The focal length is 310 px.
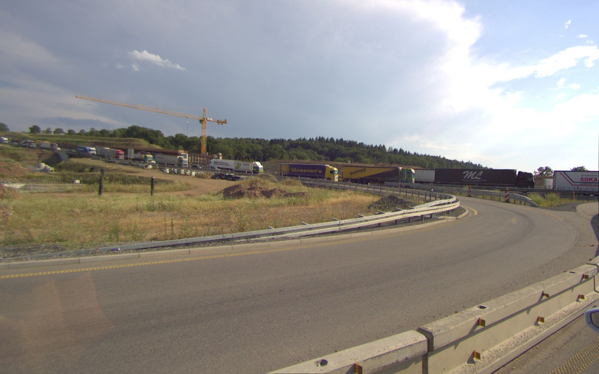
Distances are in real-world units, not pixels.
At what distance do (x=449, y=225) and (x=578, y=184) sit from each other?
55.8 metres

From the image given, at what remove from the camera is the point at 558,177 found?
173 ft

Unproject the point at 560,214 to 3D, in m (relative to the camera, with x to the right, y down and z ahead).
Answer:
(15.38, 1.44, 18.27)

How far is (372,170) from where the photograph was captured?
70.2m

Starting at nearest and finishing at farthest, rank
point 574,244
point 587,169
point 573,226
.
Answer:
1. point 574,244
2. point 573,226
3. point 587,169

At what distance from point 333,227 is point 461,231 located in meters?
4.86

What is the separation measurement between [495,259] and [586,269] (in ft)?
8.53

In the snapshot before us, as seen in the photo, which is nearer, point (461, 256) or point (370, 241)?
point (461, 256)

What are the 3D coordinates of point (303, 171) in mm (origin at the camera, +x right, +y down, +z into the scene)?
(464, -4310, 79609)

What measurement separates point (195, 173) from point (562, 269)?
79522 millimetres

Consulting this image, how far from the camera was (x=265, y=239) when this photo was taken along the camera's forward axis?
8.16 metres

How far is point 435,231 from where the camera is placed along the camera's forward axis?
36.2 ft

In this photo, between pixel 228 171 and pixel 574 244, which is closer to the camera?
pixel 574 244

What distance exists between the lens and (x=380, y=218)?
11806mm

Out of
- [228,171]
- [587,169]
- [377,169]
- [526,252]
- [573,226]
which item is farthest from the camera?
[228,171]

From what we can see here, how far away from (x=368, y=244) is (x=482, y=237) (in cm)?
426

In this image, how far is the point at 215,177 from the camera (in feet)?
236

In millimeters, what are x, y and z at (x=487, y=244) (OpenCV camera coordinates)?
(5133, 1482, 8510)

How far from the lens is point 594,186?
5024cm

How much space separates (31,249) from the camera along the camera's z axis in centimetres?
626

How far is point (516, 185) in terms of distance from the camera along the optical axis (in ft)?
175

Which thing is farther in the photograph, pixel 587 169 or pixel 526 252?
pixel 587 169

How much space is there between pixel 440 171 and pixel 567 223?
51.6 metres
